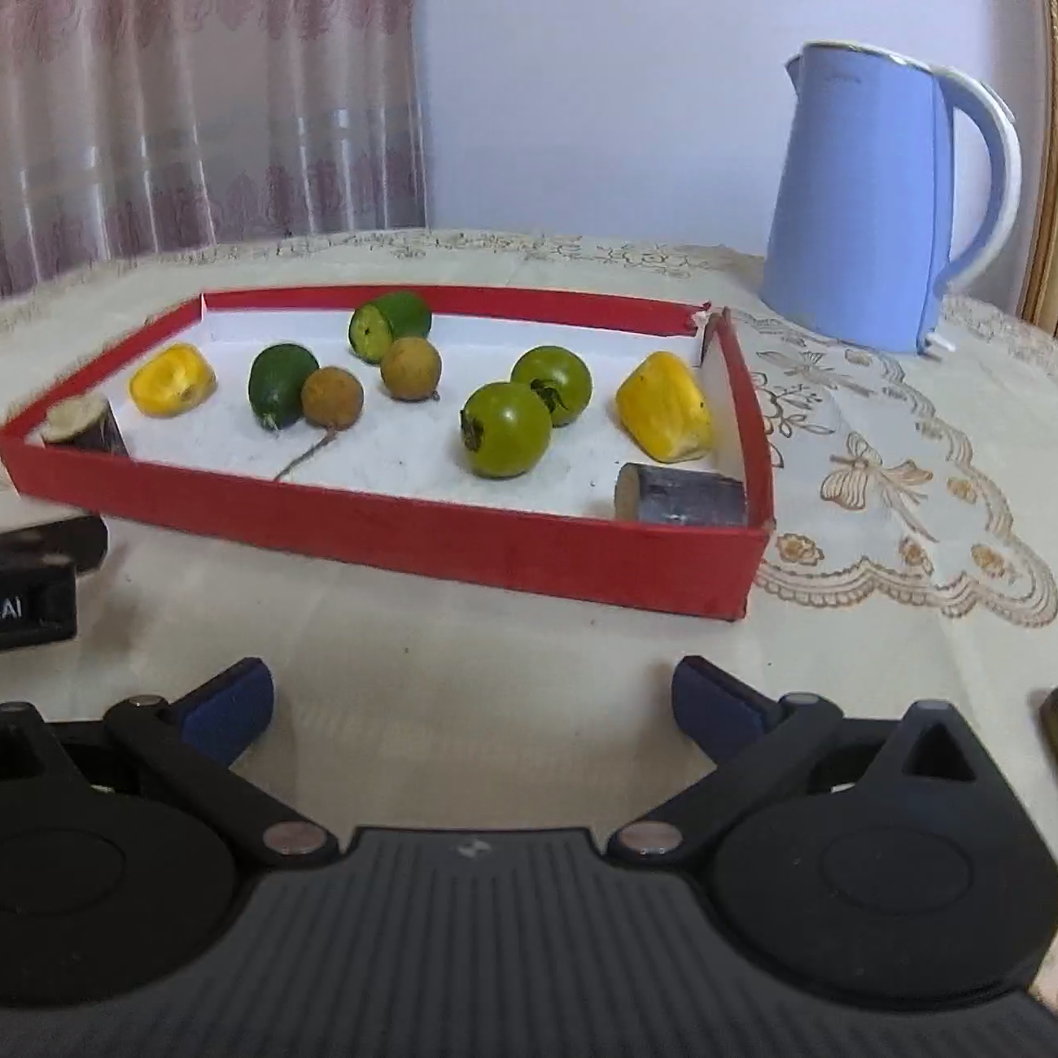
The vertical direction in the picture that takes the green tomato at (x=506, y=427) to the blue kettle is up.
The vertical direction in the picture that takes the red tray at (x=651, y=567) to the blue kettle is up.
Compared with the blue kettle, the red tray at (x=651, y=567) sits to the left in the photo.
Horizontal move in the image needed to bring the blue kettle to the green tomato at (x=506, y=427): left.
